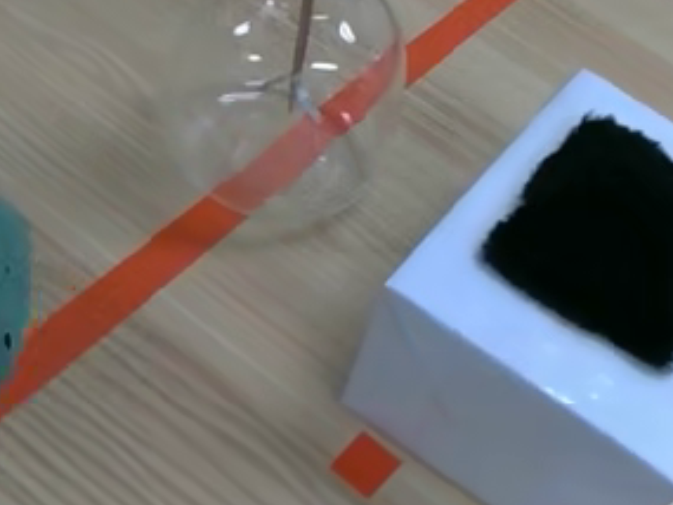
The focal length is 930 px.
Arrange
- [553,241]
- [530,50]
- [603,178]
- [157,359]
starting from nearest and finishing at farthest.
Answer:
[553,241], [603,178], [157,359], [530,50]

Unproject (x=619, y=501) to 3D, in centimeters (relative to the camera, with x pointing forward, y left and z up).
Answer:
(28.7, -9.0, -7.9)

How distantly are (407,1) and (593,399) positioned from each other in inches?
11.79

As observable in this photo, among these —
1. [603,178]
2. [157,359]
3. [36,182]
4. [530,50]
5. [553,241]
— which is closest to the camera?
[553,241]

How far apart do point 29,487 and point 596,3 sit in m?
0.409

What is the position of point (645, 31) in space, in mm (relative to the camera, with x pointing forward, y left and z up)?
(533, -186, 133)

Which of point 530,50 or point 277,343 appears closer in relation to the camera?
point 277,343

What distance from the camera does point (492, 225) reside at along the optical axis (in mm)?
315

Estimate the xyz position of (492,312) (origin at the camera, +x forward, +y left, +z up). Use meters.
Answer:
(0.293, -0.050, -0.019)

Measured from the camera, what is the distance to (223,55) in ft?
1.147

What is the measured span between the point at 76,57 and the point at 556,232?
24.5cm

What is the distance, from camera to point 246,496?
329 millimetres

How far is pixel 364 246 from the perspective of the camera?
0.402 meters

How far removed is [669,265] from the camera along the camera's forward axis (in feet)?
1.016

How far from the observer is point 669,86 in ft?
1.664

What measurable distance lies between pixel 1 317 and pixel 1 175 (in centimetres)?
29.7

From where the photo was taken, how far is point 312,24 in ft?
1.097

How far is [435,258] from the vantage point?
30.3 centimetres

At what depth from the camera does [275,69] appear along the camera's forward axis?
339 mm

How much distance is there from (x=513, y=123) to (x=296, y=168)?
5.82 inches

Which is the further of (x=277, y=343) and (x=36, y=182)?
(x=36, y=182)

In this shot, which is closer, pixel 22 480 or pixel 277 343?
pixel 22 480

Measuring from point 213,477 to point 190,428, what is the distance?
20 mm
